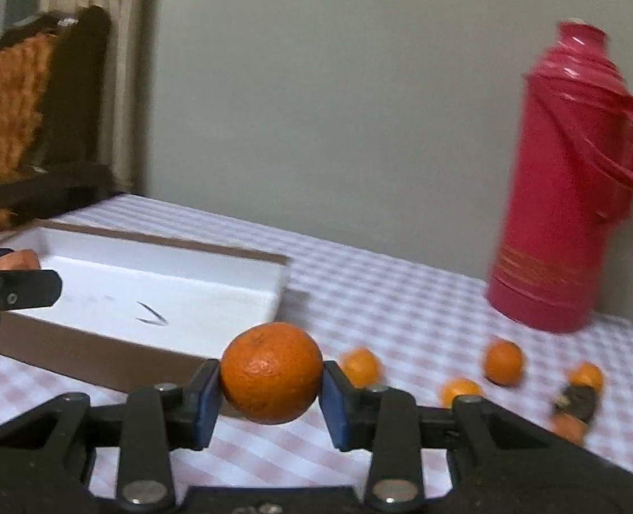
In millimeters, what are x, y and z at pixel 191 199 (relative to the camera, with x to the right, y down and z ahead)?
(-245, -115, 812)

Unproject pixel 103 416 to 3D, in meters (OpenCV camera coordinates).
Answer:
(-0.047, 0.036, 0.082)

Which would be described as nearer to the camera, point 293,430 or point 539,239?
point 293,430

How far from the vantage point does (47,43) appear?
65.0cm

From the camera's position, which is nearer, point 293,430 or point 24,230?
point 293,430

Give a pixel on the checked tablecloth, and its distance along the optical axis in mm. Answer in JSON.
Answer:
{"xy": [396, 305], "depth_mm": 478}

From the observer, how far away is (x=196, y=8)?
0.695 m

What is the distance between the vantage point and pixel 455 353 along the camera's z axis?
39.0cm

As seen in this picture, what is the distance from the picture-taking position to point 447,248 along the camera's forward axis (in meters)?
0.636

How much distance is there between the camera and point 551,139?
40.6 centimetres

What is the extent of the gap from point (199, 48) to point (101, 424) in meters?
0.790

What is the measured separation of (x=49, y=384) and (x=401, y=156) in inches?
21.76

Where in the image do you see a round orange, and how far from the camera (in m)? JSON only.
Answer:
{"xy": [272, 372], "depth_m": 0.124}

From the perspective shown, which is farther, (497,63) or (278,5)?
(278,5)

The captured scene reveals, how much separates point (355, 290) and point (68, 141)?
2.071ft

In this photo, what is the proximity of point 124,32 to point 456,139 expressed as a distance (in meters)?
0.659

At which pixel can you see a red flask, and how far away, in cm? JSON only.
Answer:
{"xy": [568, 191], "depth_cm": 40.6}

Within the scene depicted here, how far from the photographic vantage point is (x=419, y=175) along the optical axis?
62.7 centimetres

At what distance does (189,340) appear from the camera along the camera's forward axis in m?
0.351

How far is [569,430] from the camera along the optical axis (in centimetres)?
24.9
